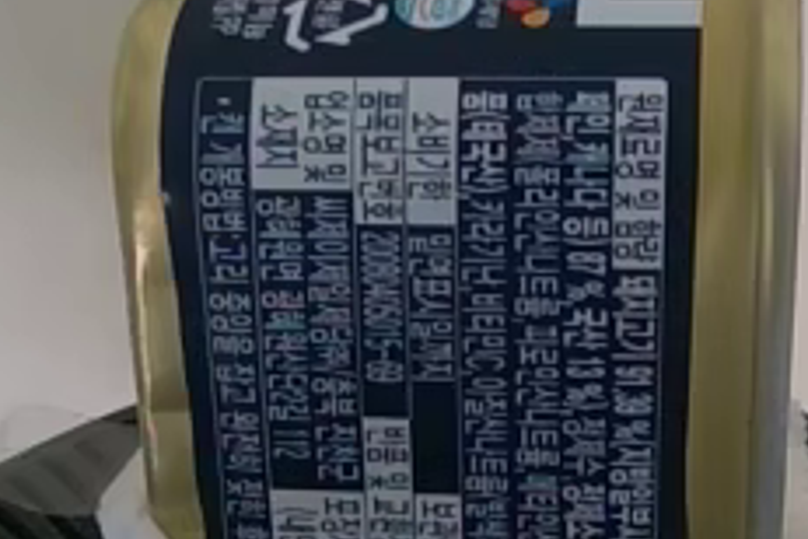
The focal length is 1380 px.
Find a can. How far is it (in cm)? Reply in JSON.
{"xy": [456, 222], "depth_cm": 9.5}
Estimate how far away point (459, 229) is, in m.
0.095
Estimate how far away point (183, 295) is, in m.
0.098
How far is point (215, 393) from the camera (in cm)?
10.0
